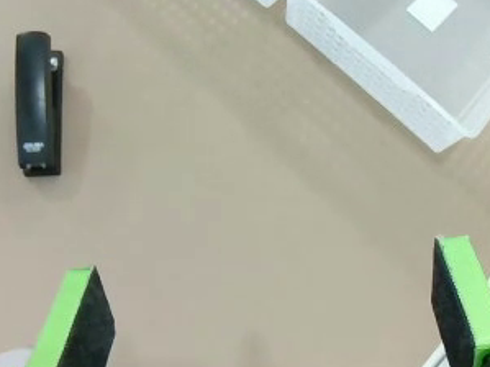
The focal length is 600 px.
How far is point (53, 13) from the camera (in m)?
0.561
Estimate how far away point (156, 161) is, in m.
0.506
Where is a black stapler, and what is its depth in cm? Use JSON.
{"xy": [36, 64], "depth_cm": 47.8}
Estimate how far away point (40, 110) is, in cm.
46.9
